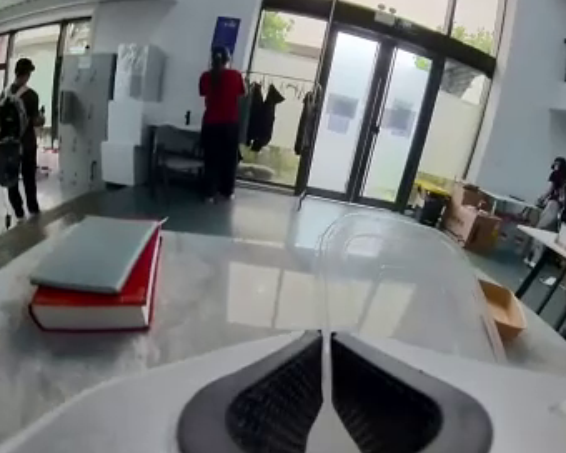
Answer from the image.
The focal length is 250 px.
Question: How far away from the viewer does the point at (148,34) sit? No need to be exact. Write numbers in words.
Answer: Two hundred fifty-five centimetres.

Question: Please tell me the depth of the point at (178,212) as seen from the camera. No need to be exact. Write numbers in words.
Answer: Two hundred forty-four centimetres.

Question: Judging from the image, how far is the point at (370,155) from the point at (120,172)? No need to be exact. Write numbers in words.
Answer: Three hundred twenty-three centimetres.

